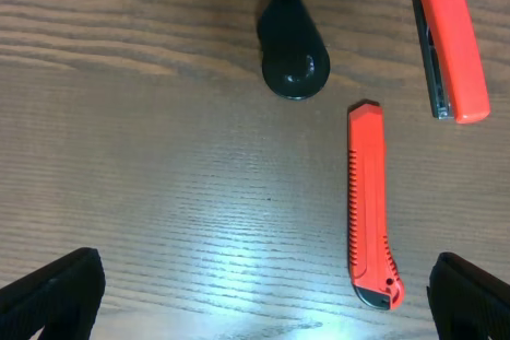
From the current fingertip position, the orange snap-off utility knife at (x=377, y=281) is reached by moving 8.1cm to the right, 12.8cm down and 11.3cm forward.
